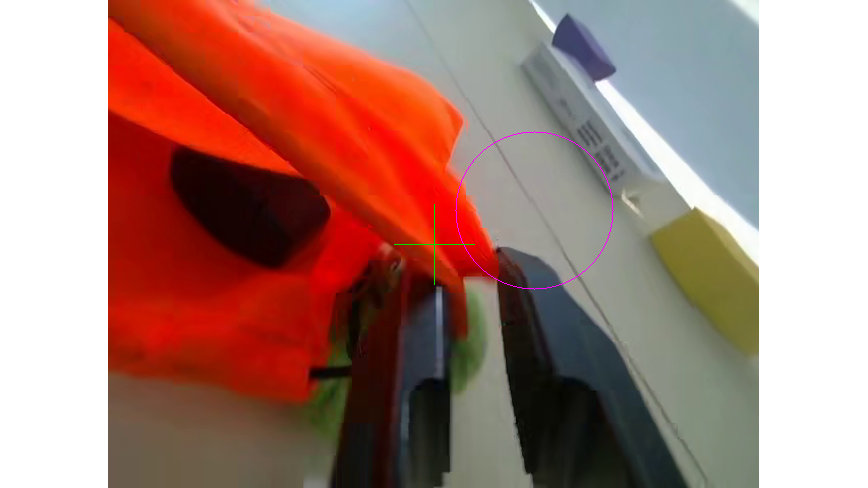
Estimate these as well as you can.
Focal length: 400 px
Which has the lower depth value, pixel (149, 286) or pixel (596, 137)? pixel (149, 286)
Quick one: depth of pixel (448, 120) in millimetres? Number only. 208
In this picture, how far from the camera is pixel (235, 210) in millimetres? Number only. 120
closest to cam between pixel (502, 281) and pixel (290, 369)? pixel (502, 281)
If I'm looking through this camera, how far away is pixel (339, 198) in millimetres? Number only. 70
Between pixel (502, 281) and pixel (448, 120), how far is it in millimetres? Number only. 145
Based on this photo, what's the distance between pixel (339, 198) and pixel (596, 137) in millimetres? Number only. 383
